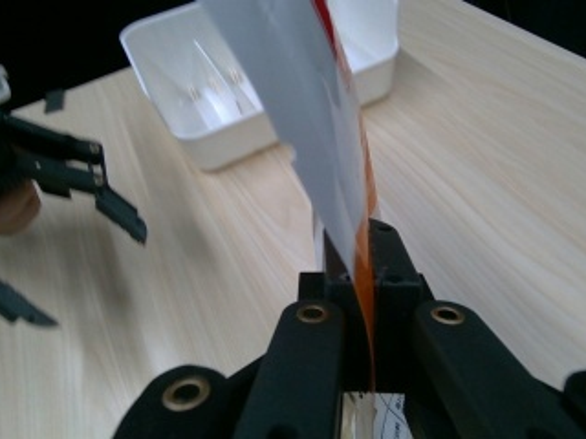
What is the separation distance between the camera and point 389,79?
0.380 m

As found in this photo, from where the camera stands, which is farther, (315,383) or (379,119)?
(379,119)

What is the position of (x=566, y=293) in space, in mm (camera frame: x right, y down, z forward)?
(181, 49, 251)

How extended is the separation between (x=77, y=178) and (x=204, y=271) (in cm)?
10.9

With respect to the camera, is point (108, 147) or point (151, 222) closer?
point (151, 222)

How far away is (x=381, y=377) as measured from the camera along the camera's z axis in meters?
0.080

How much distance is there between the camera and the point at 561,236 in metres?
0.276

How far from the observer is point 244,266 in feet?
1.011

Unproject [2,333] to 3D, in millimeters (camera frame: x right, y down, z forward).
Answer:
(-216, 85, 308)

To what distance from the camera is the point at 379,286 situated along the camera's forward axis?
0.251 ft

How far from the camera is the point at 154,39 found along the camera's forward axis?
39.7cm

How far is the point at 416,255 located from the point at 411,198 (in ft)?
0.177

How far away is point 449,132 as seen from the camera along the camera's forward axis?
36.0 cm

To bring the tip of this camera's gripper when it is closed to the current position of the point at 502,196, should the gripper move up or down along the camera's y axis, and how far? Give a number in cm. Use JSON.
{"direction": "up", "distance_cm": 2.5}

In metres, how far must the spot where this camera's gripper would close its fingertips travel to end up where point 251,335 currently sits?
0.181

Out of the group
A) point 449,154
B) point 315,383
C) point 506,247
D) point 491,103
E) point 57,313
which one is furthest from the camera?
point 491,103

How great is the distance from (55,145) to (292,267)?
17.5cm

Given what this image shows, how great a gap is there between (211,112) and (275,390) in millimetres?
413

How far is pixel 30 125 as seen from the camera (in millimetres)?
254

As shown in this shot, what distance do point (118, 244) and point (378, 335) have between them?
0.311 meters

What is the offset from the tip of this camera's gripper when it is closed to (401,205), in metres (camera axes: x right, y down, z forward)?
(0.073, -0.018, 0.205)

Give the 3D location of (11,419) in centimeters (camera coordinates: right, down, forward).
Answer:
(-18.0, 12.9, 26.6)

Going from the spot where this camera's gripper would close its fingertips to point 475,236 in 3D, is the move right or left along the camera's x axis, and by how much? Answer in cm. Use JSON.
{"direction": "right", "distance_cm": 12.0}

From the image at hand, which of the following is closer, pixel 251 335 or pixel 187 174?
pixel 251 335

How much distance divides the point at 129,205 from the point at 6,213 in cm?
8.5

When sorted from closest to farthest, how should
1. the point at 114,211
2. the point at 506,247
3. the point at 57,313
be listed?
the point at 114,211 < the point at 506,247 < the point at 57,313

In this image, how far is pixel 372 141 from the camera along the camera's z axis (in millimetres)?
368
